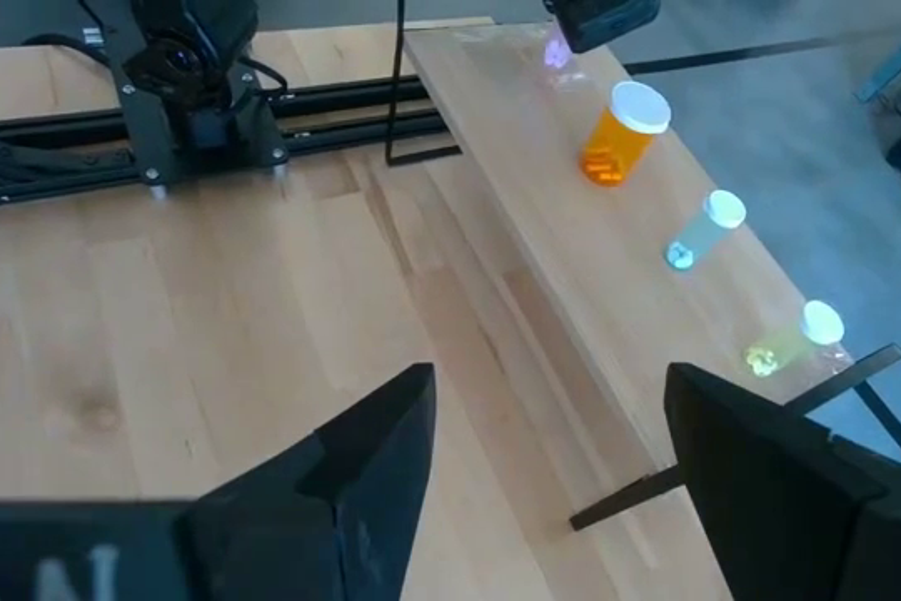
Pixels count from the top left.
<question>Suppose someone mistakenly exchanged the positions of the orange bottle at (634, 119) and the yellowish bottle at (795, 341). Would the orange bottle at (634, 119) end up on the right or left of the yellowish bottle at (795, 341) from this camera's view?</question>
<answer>right</answer>
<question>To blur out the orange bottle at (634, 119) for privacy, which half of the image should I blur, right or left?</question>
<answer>right</answer>
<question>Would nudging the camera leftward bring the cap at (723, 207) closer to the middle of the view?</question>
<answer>no</answer>
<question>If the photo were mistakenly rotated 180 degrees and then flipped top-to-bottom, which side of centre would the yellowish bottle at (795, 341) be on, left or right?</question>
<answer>left</answer>
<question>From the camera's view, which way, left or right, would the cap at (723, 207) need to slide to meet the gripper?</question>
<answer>left</answer>
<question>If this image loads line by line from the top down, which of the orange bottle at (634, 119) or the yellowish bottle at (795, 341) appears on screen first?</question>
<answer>the orange bottle</answer>
